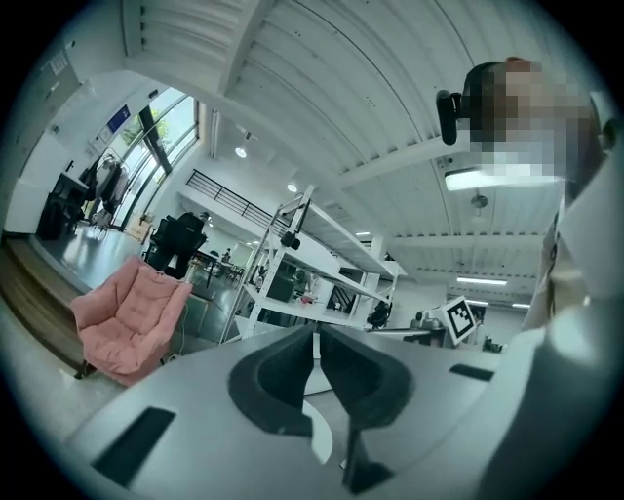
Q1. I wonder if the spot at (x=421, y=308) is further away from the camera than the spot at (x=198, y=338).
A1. Yes.

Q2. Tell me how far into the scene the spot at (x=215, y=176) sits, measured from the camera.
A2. 5.69 meters.

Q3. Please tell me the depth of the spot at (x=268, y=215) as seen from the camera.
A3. 7.13 meters.

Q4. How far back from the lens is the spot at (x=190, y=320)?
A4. 1.32 meters.

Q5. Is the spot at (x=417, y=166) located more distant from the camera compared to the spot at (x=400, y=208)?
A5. No.

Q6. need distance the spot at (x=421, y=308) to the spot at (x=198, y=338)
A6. 5.93 meters.

